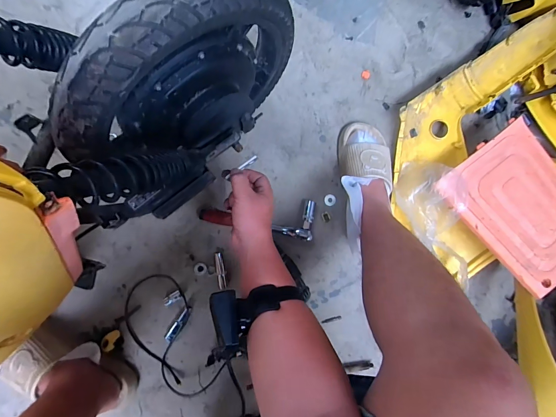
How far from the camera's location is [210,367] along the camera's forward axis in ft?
2.279

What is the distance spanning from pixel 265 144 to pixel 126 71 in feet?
1.312

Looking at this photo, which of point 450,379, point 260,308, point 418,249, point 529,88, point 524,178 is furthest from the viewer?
point 529,88

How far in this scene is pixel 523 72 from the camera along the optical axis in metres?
0.698

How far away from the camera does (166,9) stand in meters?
0.318

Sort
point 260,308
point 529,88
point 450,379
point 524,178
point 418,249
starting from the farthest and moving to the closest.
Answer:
point 529,88 → point 524,178 → point 418,249 → point 260,308 → point 450,379

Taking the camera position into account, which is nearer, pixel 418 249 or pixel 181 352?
pixel 418 249

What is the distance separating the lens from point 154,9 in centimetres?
31.4

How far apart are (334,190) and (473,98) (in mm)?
395

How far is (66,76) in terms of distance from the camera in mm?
334

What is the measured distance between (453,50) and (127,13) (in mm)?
759

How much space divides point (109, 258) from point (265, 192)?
398 millimetres

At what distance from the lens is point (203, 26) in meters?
0.347

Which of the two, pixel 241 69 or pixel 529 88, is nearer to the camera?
pixel 241 69

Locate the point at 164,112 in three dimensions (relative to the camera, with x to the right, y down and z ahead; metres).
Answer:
(-0.149, -0.129, 0.433)

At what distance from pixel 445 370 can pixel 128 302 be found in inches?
24.73

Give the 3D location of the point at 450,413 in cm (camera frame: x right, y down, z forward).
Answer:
(13.8, 16.4, 23.7)

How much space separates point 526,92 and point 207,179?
0.789 m

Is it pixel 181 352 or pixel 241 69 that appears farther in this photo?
pixel 181 352

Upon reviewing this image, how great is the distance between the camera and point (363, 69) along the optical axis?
0.727m

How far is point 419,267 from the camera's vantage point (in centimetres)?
39.4

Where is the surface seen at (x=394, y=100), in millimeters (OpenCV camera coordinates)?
(283, -259, 729)

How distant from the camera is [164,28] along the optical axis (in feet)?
1.060
